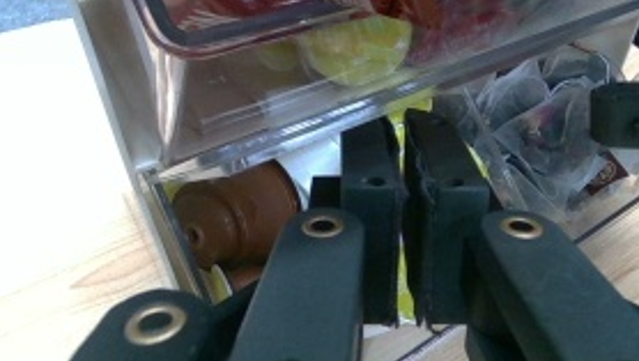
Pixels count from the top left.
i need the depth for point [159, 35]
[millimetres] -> 67 millimetres.
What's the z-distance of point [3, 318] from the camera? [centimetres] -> 24.6 centimetres.
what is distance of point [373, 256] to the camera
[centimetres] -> 8.6 centimetres.
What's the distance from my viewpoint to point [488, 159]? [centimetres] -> 20.5 centimetres.
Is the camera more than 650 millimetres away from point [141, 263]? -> No.
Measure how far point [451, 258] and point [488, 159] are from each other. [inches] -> 5.2 inches.
